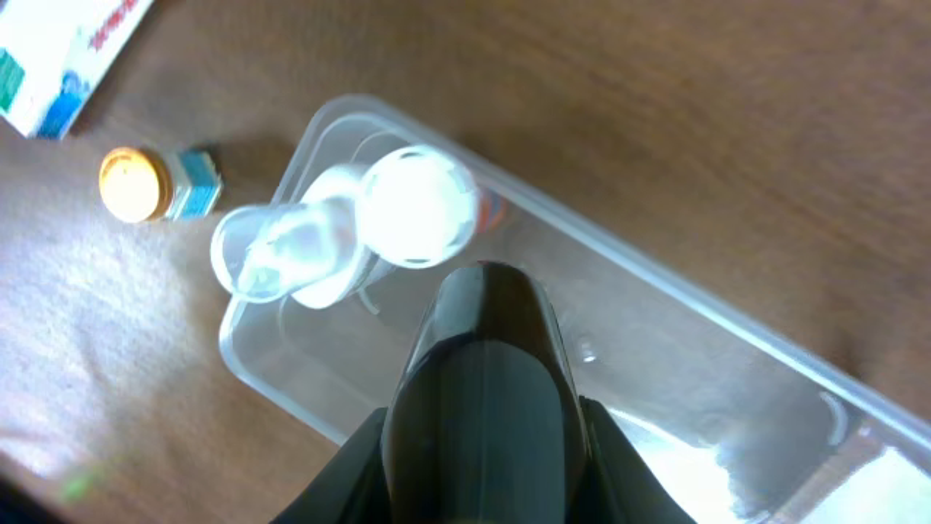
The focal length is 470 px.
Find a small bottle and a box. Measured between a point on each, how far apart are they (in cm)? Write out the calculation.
Small bottle: pixel (156, 187), depth ≈ 25.5 cm
Box: pixel (63, 35), depth ≈ 26.8 cm
Difference in the image plane ≈ 10.8 cm
Depth difference = 26.8 - 25.5 = 1.3 cm
Distance = √(difference in the image plane² + depth difference²) = √(10.8² + 1.3²) = 10.9 cm
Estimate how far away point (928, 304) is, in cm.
24.2
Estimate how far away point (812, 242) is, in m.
0.246
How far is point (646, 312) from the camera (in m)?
0.268
